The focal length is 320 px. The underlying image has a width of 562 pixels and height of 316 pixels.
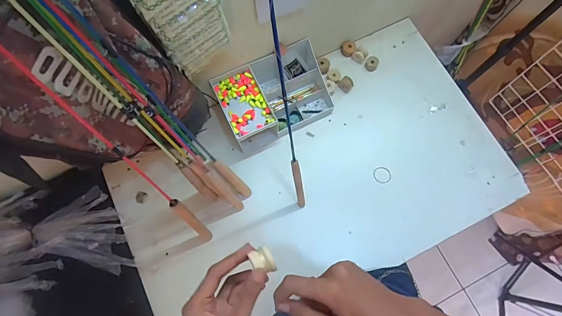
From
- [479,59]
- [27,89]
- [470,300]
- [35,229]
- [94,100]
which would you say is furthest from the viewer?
[470,300]

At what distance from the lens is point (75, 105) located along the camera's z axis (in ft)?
1.012

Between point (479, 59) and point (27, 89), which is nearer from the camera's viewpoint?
point (27, 89)

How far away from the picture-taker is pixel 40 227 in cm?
63.1

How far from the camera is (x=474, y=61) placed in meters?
1.027

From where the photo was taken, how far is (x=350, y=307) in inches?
11.93

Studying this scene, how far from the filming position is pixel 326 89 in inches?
27.80

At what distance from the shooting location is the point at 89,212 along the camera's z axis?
0.646 metres

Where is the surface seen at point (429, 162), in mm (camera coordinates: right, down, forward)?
(331, 11, 701)

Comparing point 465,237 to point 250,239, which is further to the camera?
point 465,237

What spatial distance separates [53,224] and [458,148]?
34.19 inches

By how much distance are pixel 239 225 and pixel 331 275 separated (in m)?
0.382

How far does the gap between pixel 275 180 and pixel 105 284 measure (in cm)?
39.6

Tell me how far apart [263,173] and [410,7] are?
2.014 feet

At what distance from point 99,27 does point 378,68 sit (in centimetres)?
61.1

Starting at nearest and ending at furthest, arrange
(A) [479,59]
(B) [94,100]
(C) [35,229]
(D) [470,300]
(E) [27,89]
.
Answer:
(E) [27,89], (B) [94,100], (C) [35,229], (A) [479,59], (D) [470,300]

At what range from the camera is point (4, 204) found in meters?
0.649

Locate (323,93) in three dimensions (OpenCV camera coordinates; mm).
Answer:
(98, -151, 732)

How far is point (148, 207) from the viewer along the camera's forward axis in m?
0.683

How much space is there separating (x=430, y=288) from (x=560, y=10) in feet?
3.499

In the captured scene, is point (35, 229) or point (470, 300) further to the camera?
point (470, 300)

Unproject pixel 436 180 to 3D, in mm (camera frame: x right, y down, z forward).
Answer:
(340, 50, 693)

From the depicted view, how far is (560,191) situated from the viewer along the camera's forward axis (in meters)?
0.920
